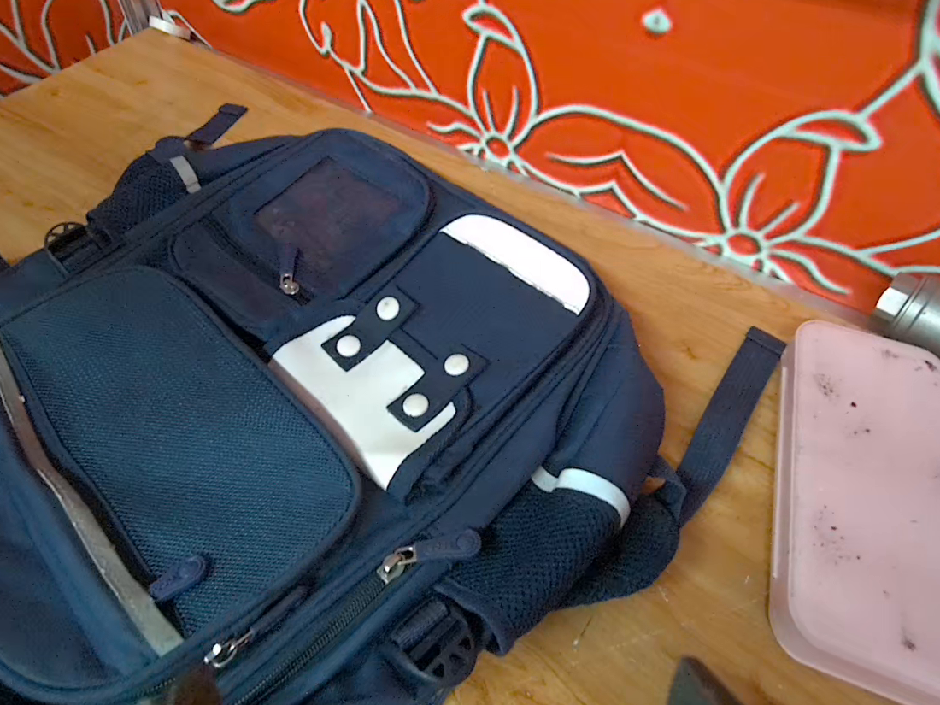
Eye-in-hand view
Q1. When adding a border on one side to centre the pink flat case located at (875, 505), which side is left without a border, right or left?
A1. left

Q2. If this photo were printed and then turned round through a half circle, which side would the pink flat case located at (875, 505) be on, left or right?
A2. left

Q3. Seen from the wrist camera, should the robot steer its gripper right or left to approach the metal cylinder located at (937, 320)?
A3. right

